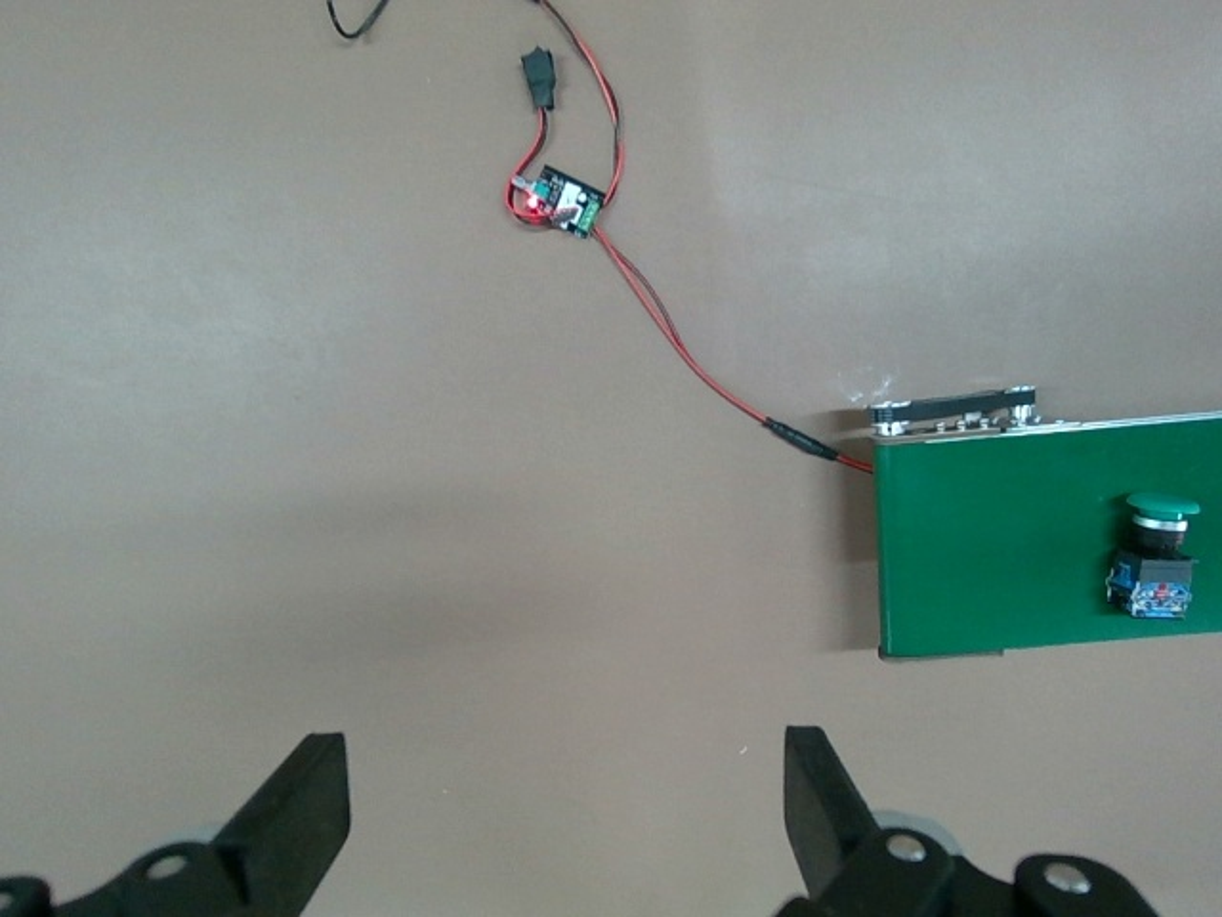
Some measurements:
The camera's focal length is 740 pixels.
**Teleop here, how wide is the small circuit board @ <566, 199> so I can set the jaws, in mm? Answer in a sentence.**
The real-world width of the small circuit board @ <566, 199> is close to 33 mm.

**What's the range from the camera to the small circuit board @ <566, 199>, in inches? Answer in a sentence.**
From the viewpoint of this photo, the small circuit board @ <566, 199> is 20.7 in away.

